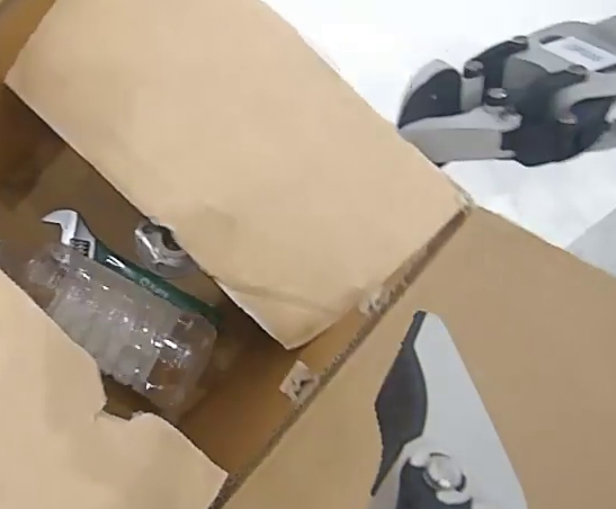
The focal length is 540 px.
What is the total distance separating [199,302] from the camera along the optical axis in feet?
1.185

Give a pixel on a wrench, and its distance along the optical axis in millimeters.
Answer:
(73, 235), 341 millimeters

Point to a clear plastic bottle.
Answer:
(126,336)

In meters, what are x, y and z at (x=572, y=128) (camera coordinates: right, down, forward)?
(0.119, -0.057, 0.294)

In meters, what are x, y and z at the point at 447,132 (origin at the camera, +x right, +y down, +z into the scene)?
(0.066, -0.060, 0.302)

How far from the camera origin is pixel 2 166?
0.334 m

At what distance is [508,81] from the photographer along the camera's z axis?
32.9 centimetres

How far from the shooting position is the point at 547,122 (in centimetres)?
29.6

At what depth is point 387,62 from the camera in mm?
497

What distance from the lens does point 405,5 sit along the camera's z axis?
1.675ft

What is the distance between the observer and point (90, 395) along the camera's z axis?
0.710ft

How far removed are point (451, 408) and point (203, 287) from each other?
0.281 m

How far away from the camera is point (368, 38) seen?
49.5 centimetres
